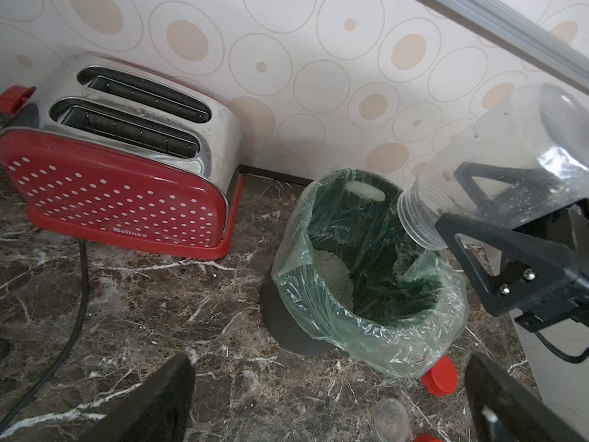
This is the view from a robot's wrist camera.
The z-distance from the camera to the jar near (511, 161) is 14.4 centimetres.
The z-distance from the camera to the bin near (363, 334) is 26.1 centimetres.
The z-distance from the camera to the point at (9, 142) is 32.1 centimetres.
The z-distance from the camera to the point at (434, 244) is 22.7 centimetres.
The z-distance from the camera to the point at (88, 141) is 32.6 centimetres.
